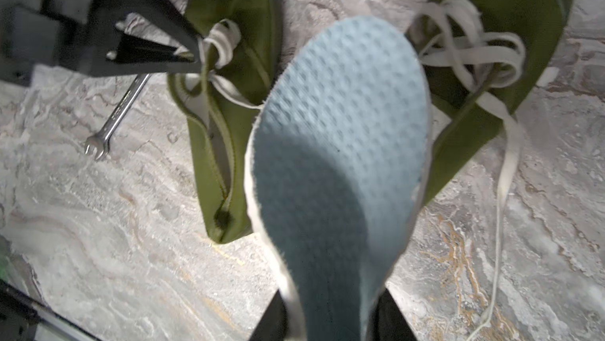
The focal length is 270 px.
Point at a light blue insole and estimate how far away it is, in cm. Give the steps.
Pixel: (336, 125)
Endpoints: (245, 184), (413, 227)
Span in pixels = √((413 - 245)² + (227 - 184)²) = 173 px
Physical span ≈ 5.6 cm
Depth = focal length · physical span / span in pixels = 270 · 5.6 / 173 = 8.7 cm
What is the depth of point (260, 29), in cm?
24.9
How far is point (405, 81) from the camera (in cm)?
8.6
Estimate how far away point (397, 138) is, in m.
0.09
